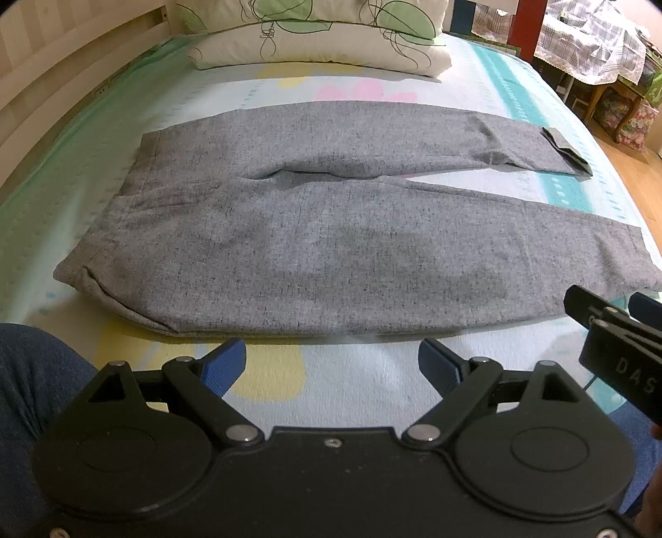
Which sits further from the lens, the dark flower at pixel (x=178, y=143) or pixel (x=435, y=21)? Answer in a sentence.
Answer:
I'd need a view that shows the dark flower, and this one doesn't.
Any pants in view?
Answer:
Yes.
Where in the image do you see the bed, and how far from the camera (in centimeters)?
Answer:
(x=372, y=372), 25.2 cm
